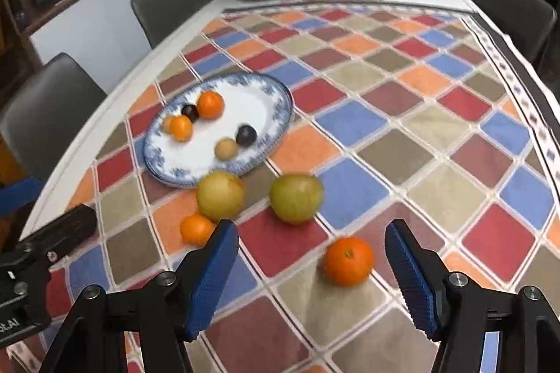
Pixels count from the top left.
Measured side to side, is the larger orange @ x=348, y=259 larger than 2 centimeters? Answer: yep
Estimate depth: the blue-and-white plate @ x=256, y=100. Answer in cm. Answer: 38.5
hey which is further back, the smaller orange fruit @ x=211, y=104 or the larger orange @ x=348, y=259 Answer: smaller orange fruit
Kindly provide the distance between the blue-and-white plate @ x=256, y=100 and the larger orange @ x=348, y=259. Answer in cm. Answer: 26.4
